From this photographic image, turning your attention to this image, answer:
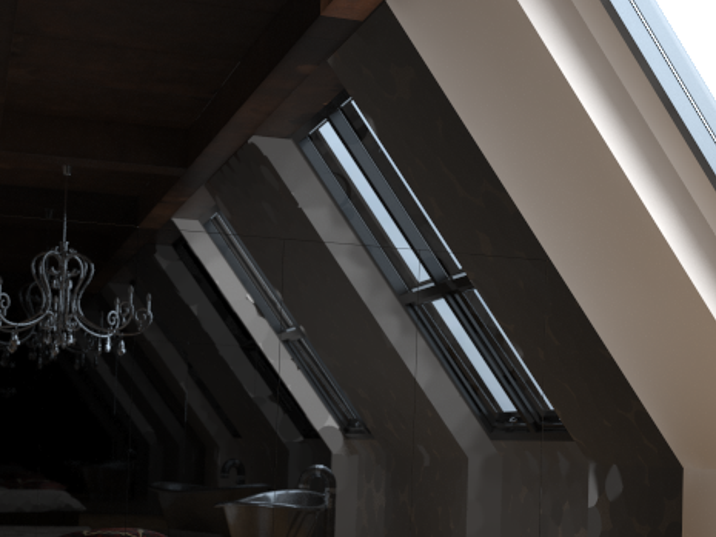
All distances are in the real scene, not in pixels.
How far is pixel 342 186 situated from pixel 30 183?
4.62 feet

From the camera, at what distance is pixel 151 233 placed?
20.3 ft

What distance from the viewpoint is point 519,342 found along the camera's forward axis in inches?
261

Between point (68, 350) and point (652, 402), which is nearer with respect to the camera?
point (68, 350)

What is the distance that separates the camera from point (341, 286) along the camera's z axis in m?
6.40

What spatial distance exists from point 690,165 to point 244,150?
6.66ft

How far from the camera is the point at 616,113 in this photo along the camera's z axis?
5.68 meters

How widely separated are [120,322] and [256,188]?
2.87 ft

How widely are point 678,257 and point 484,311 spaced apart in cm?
119

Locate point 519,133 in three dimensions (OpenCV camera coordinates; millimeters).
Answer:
(735, -611, 6239)

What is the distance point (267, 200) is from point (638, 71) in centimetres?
181

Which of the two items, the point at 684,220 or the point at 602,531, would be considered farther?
the point at 602,531

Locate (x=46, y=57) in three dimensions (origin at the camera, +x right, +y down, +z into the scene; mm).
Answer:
(-1357, -915, 6153)

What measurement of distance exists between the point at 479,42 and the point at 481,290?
1212 mm

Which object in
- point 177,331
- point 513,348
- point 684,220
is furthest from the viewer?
point 513,348

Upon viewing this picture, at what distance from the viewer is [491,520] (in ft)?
21.2

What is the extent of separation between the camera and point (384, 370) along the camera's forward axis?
6411 mm

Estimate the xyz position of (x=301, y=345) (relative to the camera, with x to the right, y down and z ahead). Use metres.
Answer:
(-0.26, 0.36, 6.32)

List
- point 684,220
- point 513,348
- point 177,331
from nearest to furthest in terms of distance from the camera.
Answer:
point 684,220 → point 177,331 → point 513,348

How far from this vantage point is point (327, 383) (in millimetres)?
6328

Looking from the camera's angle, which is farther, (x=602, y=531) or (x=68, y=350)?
(x=602, y=531)

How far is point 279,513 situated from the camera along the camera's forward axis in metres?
6.19

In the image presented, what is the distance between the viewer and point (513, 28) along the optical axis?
5.76 meters
